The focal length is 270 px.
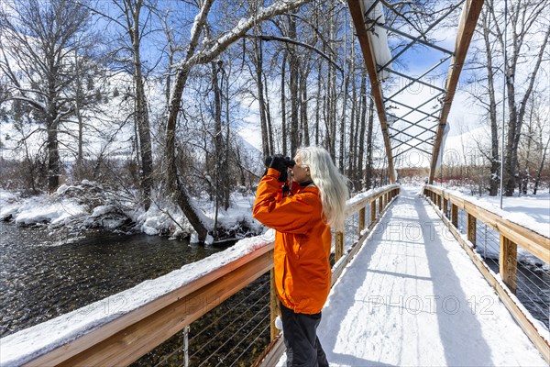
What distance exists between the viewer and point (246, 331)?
453cm

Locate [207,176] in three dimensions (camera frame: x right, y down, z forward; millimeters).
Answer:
(-2527, -258, 10164)

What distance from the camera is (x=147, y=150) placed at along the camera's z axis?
995 cm

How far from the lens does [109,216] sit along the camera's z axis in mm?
11672

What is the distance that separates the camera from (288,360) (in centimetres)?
164

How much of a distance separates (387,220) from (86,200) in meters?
11.8

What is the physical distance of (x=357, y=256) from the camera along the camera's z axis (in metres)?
4.33

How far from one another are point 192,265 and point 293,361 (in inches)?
32.9

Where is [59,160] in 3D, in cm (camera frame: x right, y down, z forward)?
(-1251, -135, 1570)

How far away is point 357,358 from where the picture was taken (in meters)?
2.02

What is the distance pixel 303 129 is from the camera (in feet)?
43.8

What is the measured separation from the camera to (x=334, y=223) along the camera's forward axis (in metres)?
1.60

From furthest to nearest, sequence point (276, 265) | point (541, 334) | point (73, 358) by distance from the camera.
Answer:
point (541, 334)
point (276, 265)
point (73, 358)

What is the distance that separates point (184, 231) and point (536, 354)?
9.41m

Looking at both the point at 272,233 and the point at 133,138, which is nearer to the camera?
the point at 272,233

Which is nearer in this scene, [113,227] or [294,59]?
[294,59]

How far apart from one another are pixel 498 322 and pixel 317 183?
227cm

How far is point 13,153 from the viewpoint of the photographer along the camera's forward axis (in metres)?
16.6

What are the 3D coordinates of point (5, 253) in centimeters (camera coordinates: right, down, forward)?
(-806, 209, 809)

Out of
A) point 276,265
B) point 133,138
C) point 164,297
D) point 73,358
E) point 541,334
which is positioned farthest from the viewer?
point 133,138

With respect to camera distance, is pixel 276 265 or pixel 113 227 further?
pixel 113 227

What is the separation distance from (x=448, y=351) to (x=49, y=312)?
248 inches

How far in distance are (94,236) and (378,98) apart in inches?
447
